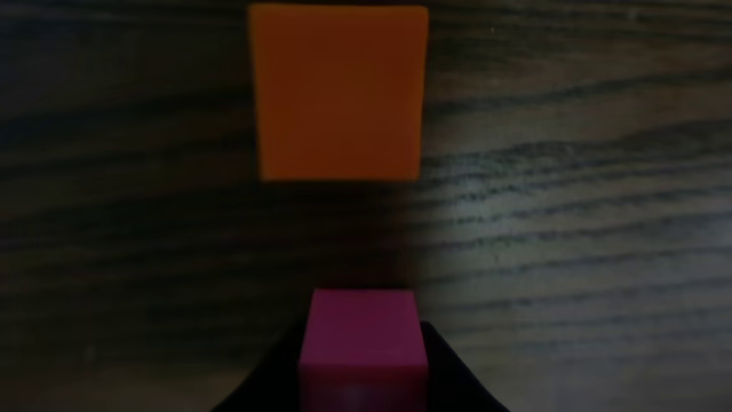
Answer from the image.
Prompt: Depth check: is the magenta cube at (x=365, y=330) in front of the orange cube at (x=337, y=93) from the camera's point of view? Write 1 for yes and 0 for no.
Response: 0

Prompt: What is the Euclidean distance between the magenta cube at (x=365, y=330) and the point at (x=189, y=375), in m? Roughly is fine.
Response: 0.06 m

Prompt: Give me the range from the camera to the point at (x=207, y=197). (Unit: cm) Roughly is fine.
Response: 9 cm

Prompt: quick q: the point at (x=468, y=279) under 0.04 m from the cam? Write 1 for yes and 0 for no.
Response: 0

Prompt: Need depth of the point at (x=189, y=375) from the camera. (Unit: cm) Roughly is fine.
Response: 10 cm

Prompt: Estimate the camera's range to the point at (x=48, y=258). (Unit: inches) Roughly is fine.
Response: 4 in

